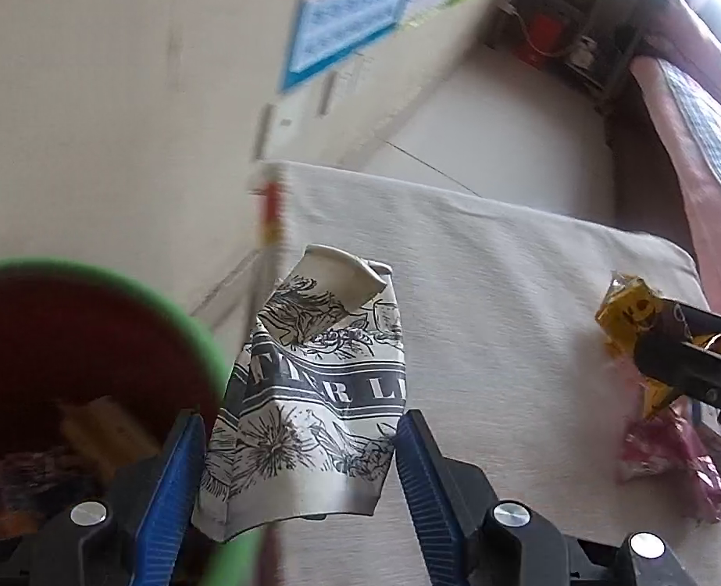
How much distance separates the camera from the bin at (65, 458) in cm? 30.5
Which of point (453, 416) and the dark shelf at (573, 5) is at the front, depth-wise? point (453, 416)
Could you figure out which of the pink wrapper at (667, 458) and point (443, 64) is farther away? point (443, 64)
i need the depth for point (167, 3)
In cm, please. 28.0
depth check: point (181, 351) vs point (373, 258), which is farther point (373, 258)
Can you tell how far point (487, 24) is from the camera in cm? 191.6
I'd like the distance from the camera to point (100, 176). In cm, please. 32.7
